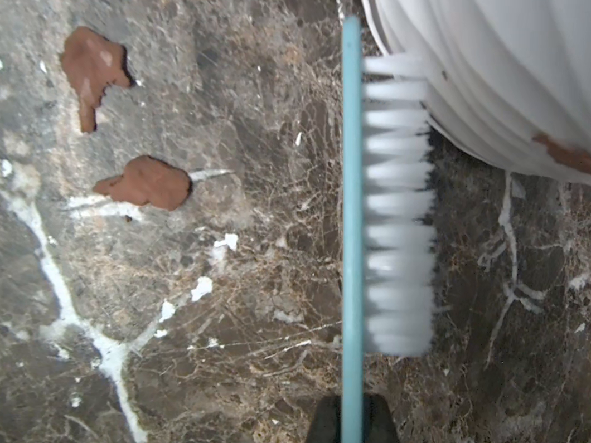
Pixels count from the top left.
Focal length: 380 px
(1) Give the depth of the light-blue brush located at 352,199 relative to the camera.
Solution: 3.0 in
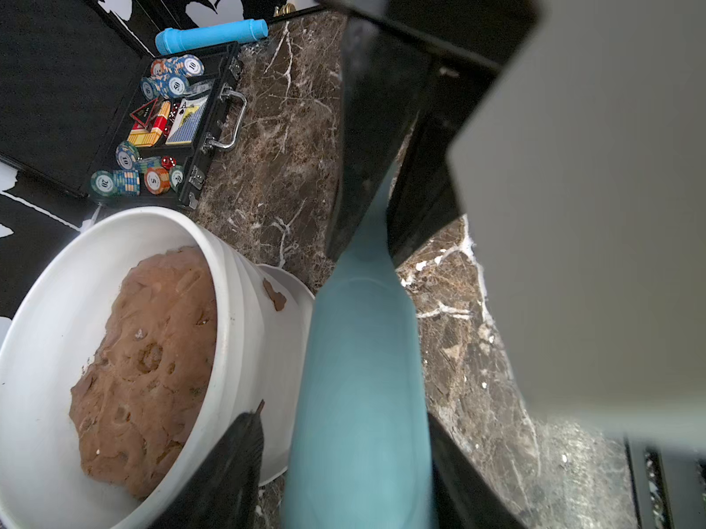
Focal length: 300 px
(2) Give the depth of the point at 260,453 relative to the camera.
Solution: 3.8 in
